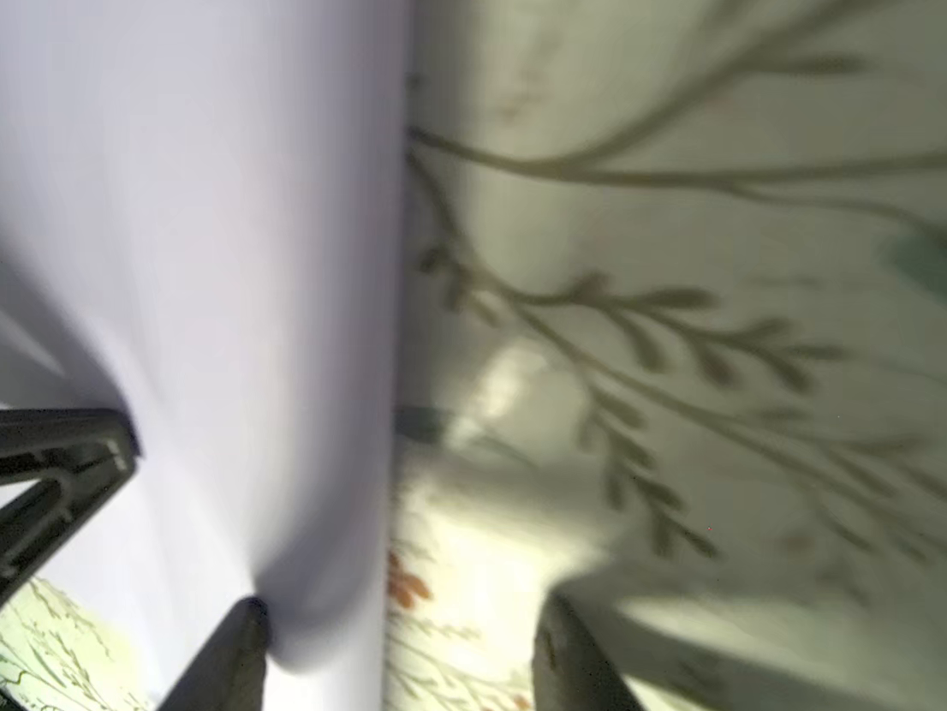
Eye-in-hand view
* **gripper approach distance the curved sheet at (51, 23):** 0.8 inches.
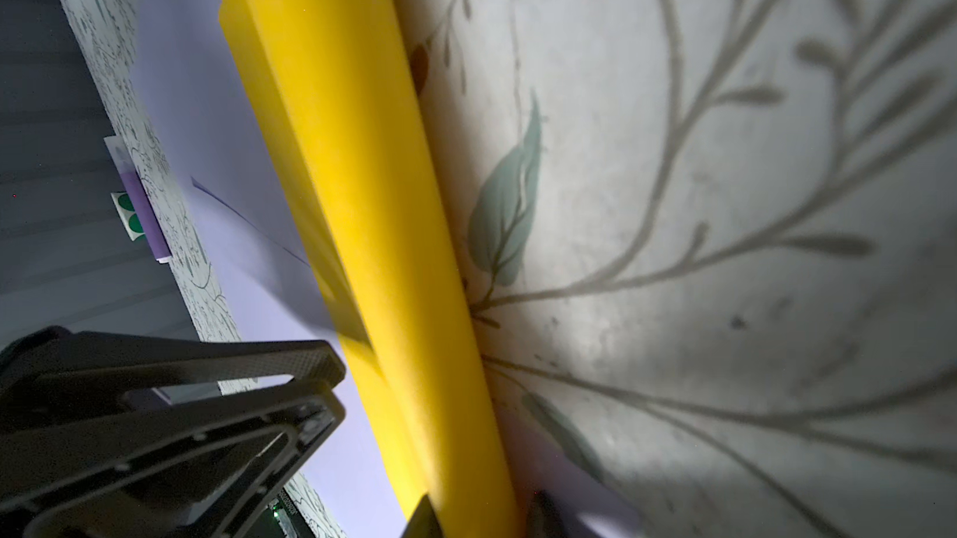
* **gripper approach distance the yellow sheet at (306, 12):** 0.4 inches.
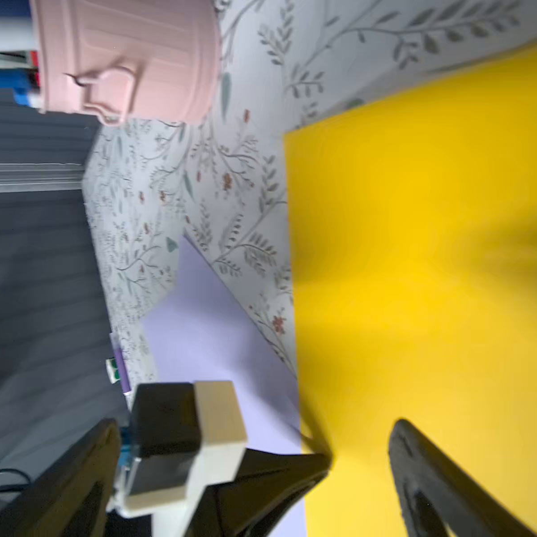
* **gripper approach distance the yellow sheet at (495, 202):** 1.9 inches.
